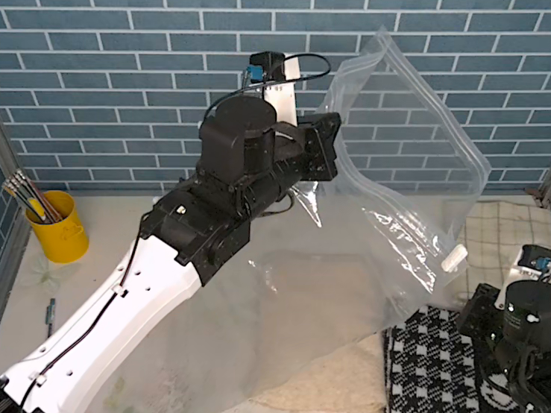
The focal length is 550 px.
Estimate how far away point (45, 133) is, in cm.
114.5
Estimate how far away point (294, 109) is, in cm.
58.8
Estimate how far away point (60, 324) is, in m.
1.020
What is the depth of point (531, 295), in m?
0.612
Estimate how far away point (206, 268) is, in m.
0.518
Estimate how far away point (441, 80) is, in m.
1.048
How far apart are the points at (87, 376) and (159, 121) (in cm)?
75.2
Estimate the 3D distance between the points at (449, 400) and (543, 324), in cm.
33.1
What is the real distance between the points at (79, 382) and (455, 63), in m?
0.884
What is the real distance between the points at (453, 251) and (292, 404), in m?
0.431
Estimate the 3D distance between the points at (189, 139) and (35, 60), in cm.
32.2
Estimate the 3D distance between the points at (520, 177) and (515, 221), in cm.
16.8
